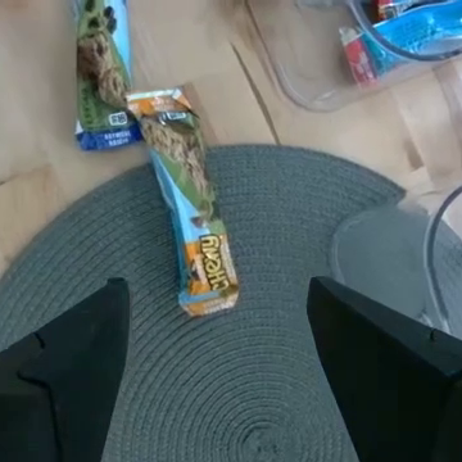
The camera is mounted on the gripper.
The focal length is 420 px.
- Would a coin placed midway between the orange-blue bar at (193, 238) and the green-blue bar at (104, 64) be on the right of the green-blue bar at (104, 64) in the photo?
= yes
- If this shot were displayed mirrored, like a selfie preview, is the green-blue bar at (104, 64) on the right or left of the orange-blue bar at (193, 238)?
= right
